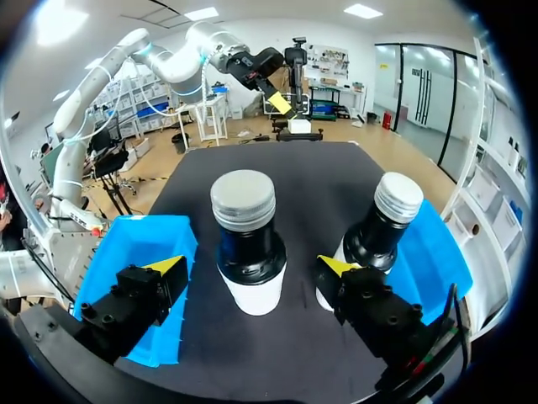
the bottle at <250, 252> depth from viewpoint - 12 centimetres
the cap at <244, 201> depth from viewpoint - 10 centimetres
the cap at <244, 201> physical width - 4 centimetres
